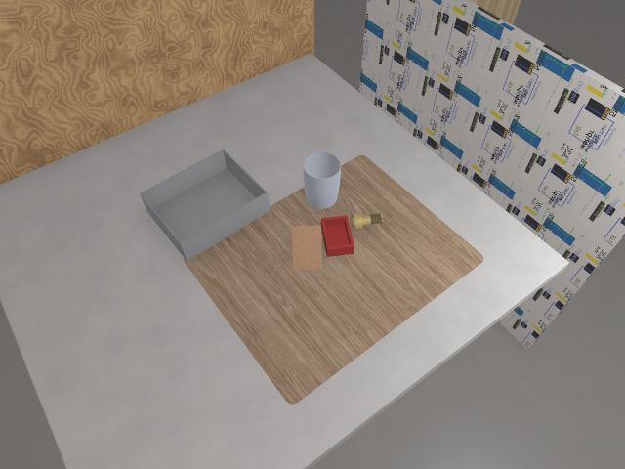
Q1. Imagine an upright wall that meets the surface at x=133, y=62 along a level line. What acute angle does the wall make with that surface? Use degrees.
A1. about 0 degrees

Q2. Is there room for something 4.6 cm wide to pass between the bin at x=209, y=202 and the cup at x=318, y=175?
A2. yes

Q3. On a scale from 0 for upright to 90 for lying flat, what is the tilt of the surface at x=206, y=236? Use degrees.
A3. about 0 degrees

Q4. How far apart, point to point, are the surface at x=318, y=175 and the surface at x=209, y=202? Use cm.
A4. about 22.5 cm

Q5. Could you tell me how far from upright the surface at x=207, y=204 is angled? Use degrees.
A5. about 90 degrees

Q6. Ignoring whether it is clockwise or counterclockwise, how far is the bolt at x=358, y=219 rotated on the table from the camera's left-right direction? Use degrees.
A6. about 9 degrees

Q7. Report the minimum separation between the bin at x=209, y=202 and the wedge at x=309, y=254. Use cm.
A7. about 8.6 cm

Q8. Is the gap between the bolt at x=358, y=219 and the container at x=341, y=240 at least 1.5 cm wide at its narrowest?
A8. no

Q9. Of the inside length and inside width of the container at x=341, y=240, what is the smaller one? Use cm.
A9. about 3.9 cm

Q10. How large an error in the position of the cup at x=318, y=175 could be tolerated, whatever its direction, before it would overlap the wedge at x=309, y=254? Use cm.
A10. about 7.3 cm

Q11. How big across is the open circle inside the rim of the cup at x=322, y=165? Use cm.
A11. about 6.8 cm

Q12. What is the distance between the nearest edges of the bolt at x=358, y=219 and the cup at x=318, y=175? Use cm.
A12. about 5.0 cm

